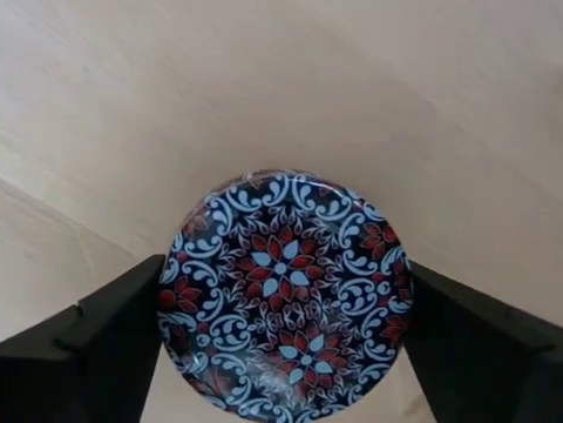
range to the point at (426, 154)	121 millimeters
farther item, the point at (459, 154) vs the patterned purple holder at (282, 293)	The point at (459, 154)
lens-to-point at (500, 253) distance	133 millimeters
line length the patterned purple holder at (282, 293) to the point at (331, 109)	56 millimeters
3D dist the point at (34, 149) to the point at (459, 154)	126 millimeters
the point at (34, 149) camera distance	101 millimeters
